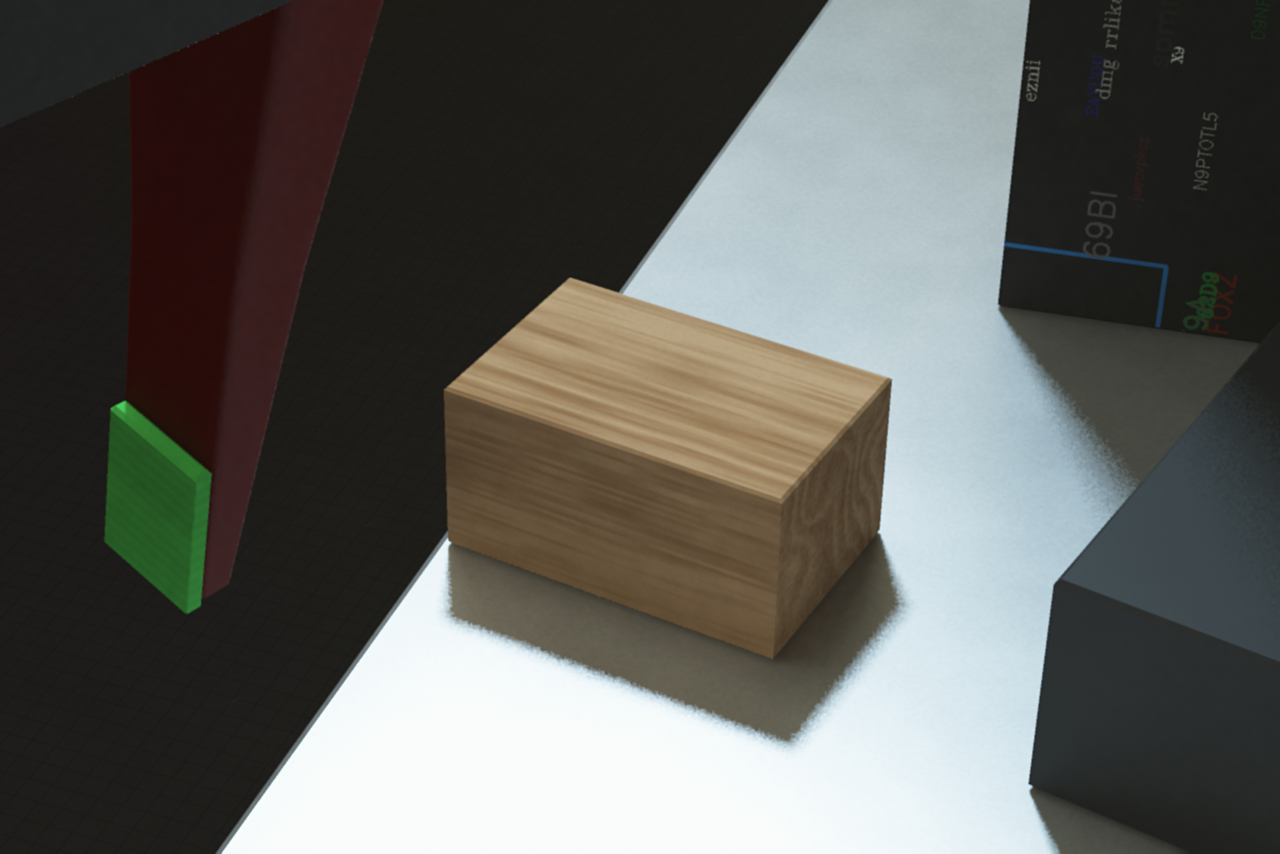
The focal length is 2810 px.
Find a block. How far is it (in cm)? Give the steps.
Location: (667, 463)
Edges: (444, 397), (877, 532)
Size in the image = sqrt((877 - 444)^2 + (532 - 397)^2) = 454 px
Real size ≈ 7.7 cm
Depth = focal length * real size / size in the image = 2810 * 7.7 / 454 = 47.7 cm
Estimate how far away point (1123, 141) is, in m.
0.51
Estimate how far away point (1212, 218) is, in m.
0.51
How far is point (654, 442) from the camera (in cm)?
44.2
